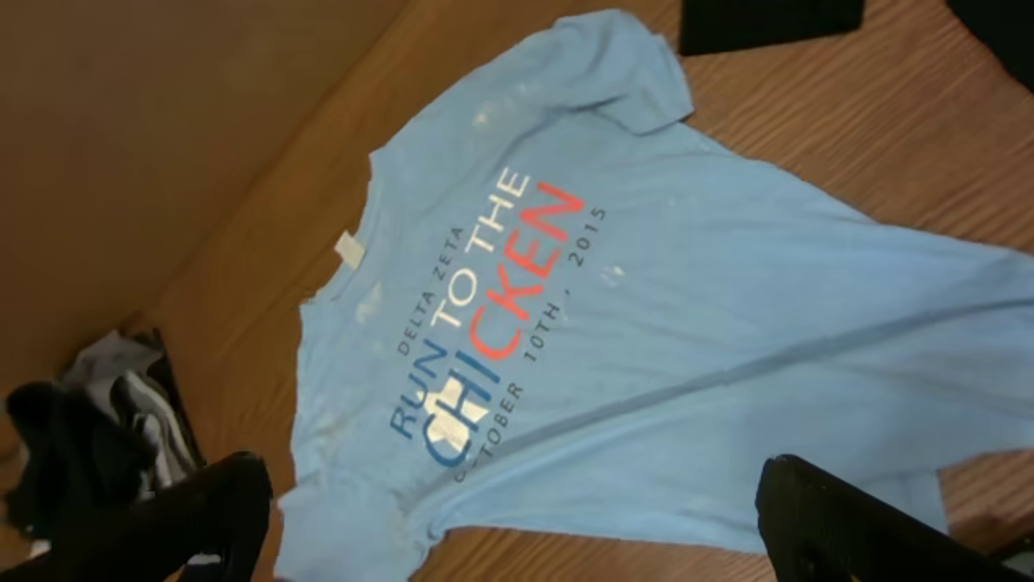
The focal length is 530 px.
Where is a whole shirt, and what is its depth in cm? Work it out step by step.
Pixel: (614, 307)
Edge pixels: (301, 312), (1022, 253)
Span in the image = √((1022 − 301)² + (312 − 253)²) = 723 px
Actual span ≈ 67.5 cm
Distance = focal length × actual span ÷ span in the image = 530 × 67.5 ÷ 723 = 49.5 cm
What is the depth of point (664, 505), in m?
0.44
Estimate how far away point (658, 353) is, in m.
0.46
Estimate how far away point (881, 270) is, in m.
0.40
